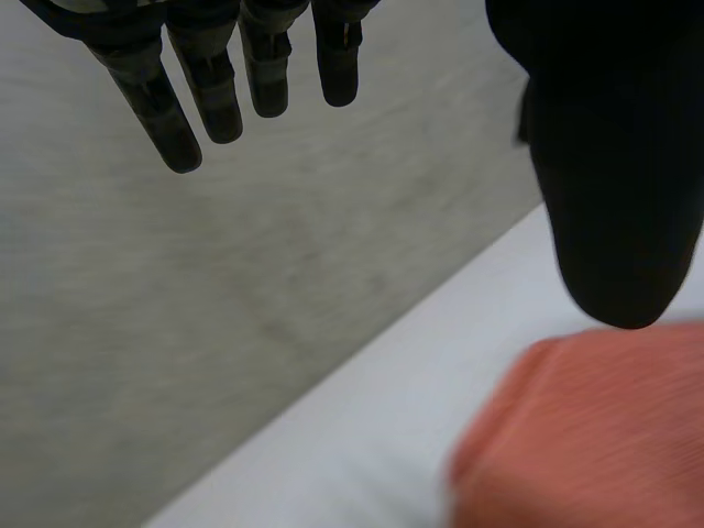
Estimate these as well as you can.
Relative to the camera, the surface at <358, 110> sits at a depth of 72.7 centimeters.
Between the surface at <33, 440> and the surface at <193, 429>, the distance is 17.9 centimeters.
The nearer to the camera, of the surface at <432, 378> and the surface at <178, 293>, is the surface at <432, 378>.
